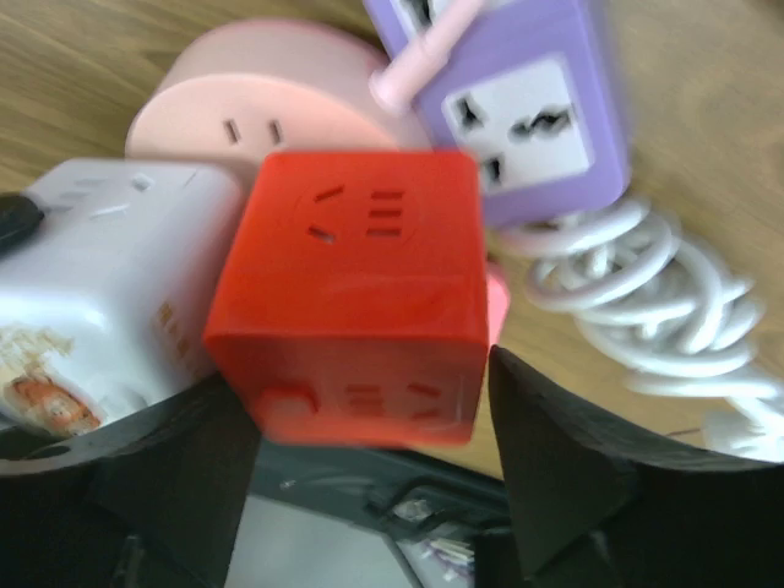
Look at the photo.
Query: In this image, would the red cube socket be right or left of the purple power strip?
Result: Left.
Query: To land on the purple power strip, should the red cube socket move up or down on screen?
Result: Up.
Query: Say the robot moves its gripper 50 mm forward in the direction it's pointing. Would the fingertips end up short of where they'd be level with the purple power strip? Return a boolean.
Result: False
